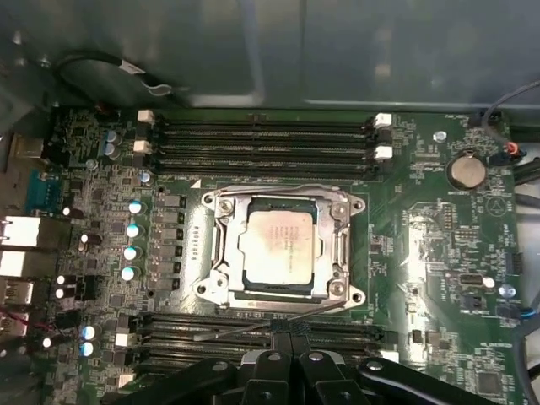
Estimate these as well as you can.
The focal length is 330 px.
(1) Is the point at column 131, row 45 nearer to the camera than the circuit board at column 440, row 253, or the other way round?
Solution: the point at column 131, row 45
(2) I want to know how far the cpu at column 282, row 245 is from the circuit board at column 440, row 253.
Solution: 9.7cm
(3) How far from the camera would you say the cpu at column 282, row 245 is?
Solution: 20.1cm
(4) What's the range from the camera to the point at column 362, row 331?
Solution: 19.5cm
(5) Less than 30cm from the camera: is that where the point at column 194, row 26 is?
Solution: yes
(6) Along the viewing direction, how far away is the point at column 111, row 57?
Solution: 17.9cm
